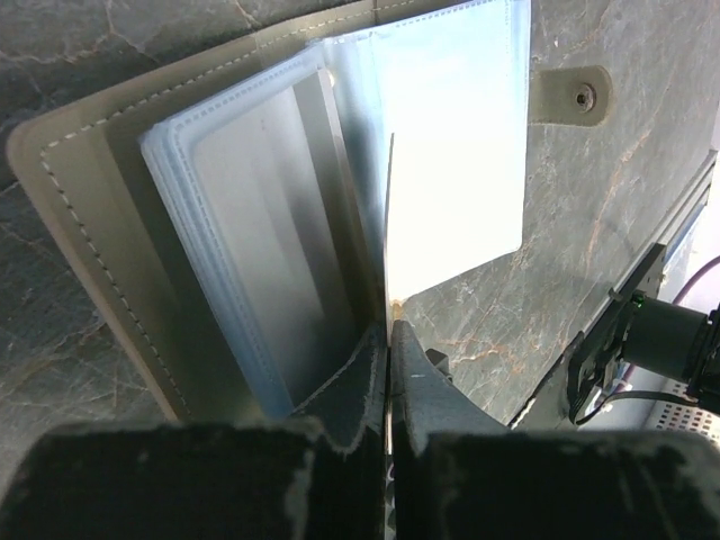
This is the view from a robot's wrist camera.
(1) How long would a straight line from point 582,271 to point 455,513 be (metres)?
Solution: ~0.334 m
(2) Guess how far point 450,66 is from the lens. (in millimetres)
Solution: Approximately 144 mm.
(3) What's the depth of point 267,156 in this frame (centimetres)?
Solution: It's about 10.8 cm away.
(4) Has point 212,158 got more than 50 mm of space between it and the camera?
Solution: yep
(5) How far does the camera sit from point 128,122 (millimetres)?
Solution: Maybe 98 mm.
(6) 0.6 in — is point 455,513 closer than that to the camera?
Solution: nope
